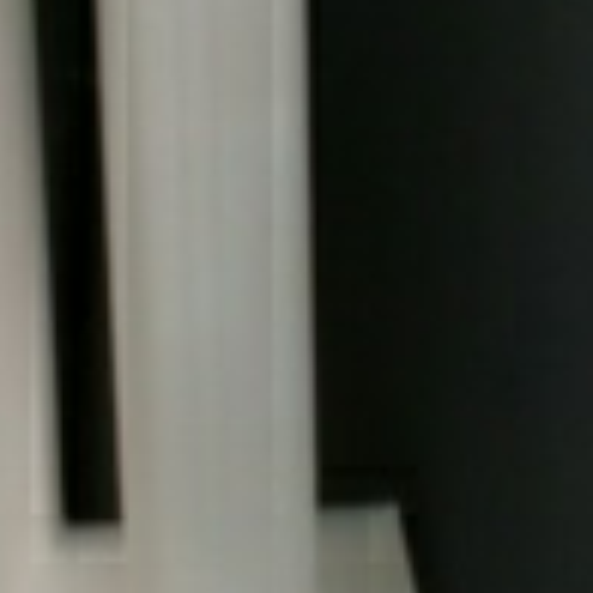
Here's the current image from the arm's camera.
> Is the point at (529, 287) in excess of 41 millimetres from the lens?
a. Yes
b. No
a
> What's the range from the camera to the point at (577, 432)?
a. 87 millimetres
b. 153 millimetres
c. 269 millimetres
a
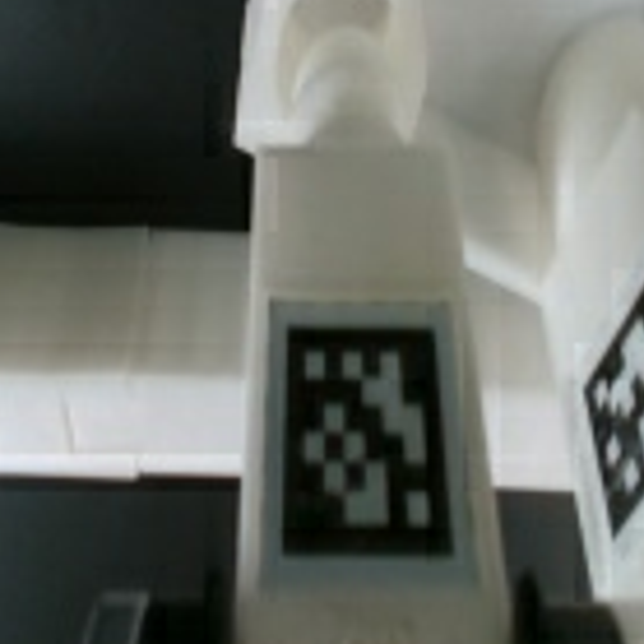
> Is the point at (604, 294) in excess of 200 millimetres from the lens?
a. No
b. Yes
a
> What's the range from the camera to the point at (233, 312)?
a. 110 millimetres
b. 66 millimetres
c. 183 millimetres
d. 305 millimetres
c
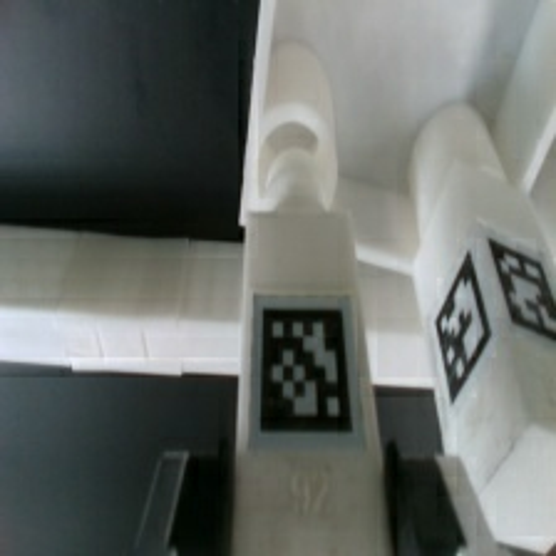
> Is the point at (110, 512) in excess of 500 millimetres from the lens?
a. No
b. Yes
a
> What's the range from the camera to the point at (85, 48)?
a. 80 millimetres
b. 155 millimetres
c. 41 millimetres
b
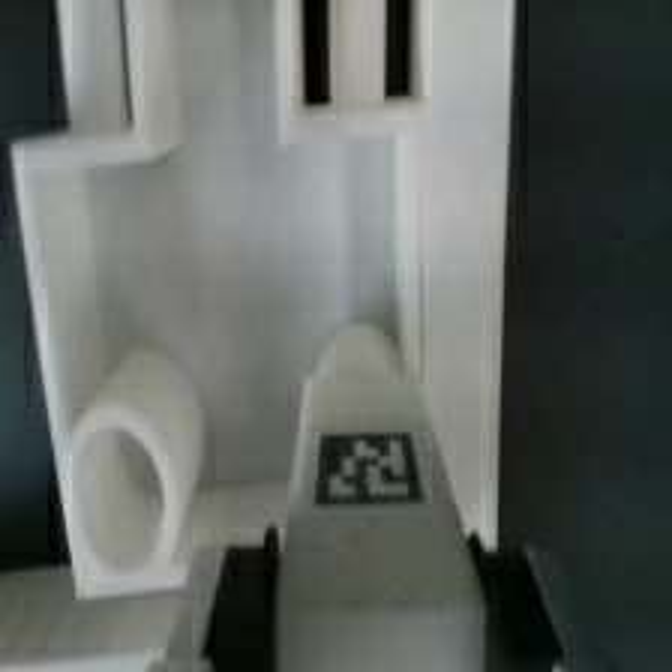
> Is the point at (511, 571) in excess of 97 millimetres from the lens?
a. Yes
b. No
b
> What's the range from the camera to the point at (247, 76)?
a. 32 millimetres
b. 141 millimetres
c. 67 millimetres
b
